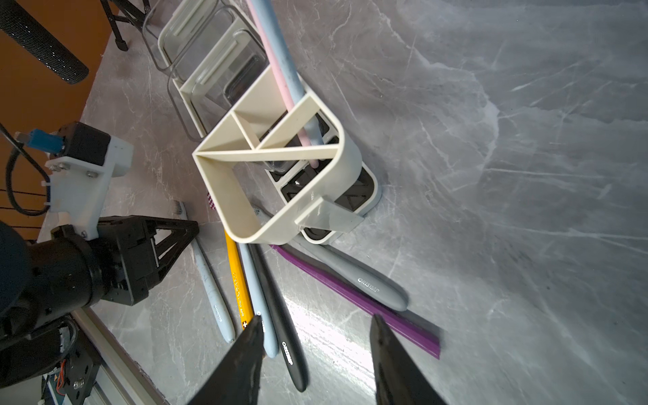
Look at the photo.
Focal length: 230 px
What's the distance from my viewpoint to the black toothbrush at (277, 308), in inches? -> 8.8 in
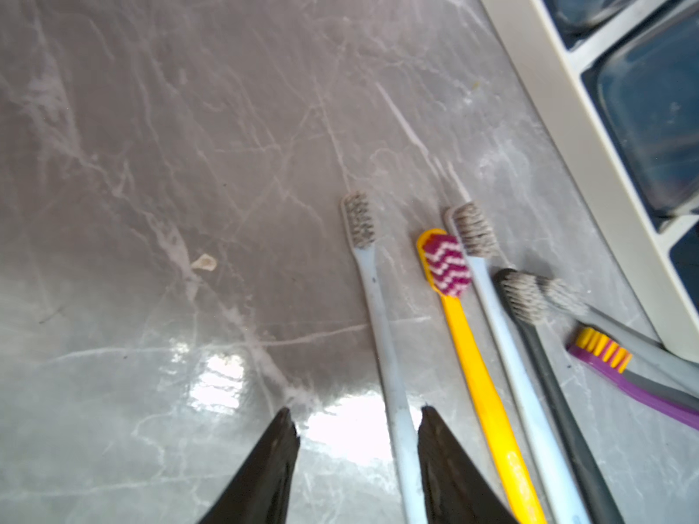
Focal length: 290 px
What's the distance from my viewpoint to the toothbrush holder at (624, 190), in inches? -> 4.5 in
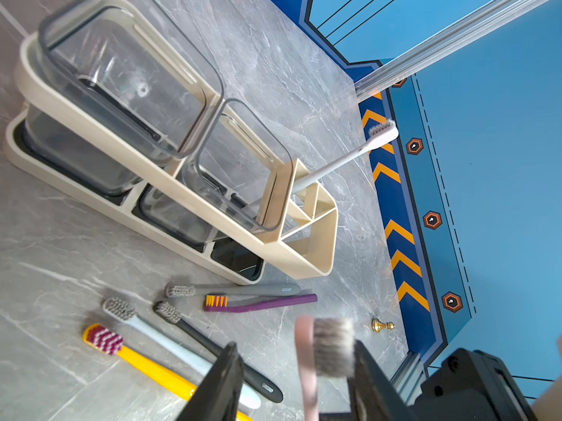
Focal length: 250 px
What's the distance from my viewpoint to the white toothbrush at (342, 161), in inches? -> 8.6 in
